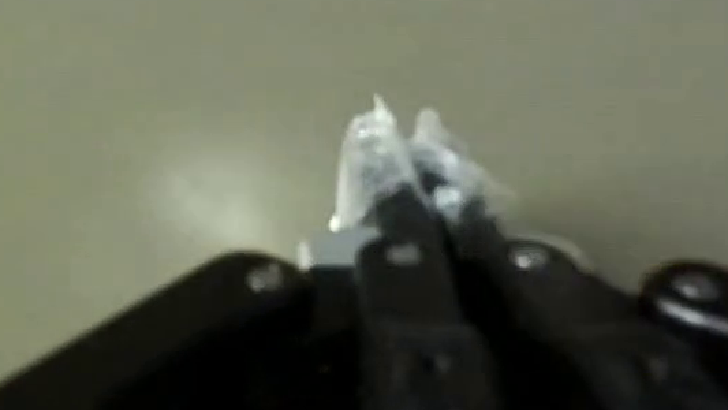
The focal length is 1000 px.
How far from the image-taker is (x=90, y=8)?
0.213m

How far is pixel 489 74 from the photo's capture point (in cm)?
26.1

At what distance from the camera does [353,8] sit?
243 mm

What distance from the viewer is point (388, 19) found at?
0.248 meters

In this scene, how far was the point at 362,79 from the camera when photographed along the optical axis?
0.244m

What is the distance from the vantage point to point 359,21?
0.800 ft

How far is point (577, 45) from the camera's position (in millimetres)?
274

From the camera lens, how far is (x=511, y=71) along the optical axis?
0.264m

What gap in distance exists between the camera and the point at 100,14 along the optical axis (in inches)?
8.41
